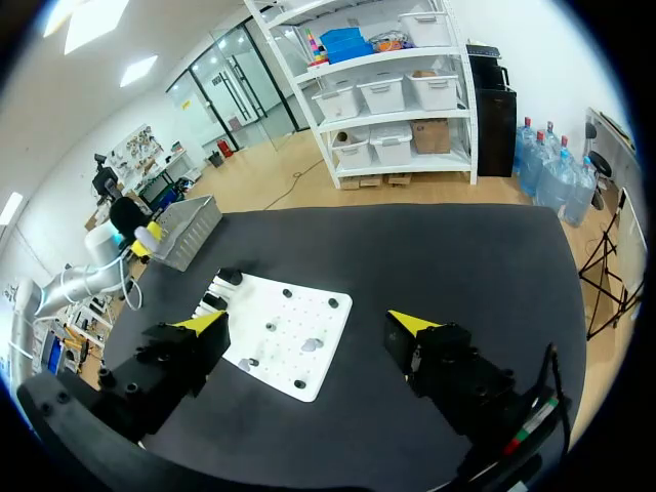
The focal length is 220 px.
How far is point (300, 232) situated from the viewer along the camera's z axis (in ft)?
1.42

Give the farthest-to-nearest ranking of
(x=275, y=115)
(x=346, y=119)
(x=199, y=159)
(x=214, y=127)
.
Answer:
1. (x=199, y=159)
2. (x=214, y=127)
3. (x=275, y=115)
4. (x=346, y=119)

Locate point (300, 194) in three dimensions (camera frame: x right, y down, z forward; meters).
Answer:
(-0.132, -0.424, 2.020)

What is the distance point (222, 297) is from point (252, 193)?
7.342 feet

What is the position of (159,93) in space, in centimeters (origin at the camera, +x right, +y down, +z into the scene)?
(-361.4, -338.7, 317.8)

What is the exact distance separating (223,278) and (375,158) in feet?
5.03

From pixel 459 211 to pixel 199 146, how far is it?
555.8 centimetres

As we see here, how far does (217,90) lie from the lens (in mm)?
3229

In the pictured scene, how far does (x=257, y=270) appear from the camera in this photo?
0.41 meters

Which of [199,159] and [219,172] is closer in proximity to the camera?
[219,172]

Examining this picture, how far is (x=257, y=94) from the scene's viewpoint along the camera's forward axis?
117.92 inches

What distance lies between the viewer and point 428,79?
2.793 feet

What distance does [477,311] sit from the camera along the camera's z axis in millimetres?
204

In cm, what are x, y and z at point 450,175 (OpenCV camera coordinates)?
(106.7, -50.0, 141.5)

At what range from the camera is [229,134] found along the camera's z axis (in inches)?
156.22

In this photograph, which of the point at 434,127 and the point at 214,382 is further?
the point at 434,127

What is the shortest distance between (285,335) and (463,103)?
1.63 meters

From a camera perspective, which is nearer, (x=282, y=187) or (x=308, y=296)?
(x=308, y=296)

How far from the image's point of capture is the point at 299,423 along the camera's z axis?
0.19m

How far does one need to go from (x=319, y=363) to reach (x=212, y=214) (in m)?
0.52

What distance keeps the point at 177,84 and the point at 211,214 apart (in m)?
5.09

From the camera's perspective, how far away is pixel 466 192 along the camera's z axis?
1.25 metres

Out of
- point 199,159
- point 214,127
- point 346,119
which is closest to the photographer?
point 346,119
